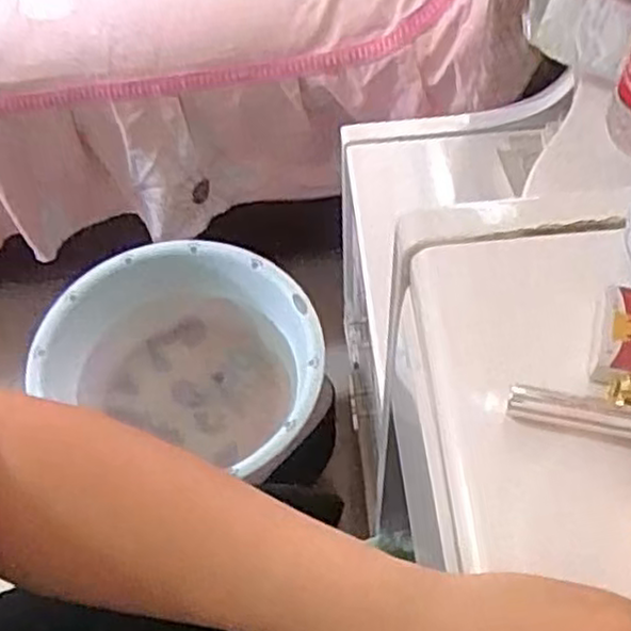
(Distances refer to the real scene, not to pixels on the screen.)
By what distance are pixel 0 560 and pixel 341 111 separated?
73.8 cm

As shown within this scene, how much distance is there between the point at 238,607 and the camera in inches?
11.60

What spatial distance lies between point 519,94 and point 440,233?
18.25 inches

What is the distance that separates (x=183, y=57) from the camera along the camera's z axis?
0.892 metres

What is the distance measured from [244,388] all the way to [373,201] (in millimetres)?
260

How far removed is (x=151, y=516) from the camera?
30.4cm

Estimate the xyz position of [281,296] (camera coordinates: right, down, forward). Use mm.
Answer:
(-37, -14, 857)

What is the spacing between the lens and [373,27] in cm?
88.2

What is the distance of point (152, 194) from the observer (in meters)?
0.980

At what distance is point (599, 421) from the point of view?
0.336 metres

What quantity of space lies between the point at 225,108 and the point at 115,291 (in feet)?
0.820

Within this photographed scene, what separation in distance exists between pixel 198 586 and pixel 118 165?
29.20 inches

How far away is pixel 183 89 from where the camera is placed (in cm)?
90.2

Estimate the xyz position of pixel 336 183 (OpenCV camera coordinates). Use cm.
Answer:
(2.9, -16.5, 104.5)

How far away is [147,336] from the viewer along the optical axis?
0.935 m

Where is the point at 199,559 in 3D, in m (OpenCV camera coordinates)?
(-0.048, 0.101, 0.296)

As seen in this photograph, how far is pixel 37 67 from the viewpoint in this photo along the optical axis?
0.891 metres
